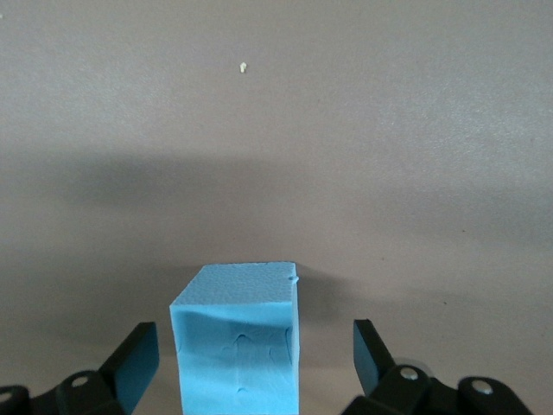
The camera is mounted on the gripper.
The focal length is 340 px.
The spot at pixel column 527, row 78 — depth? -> roughly 18.5 cm
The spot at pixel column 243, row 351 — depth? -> roughly 14.5 cm
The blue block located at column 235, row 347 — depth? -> roughly 14.5 cm
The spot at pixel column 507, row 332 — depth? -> roughly 21.0 cm
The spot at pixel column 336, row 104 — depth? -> roughly 19.6 cm
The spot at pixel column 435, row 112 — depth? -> roughly 19.2 cm
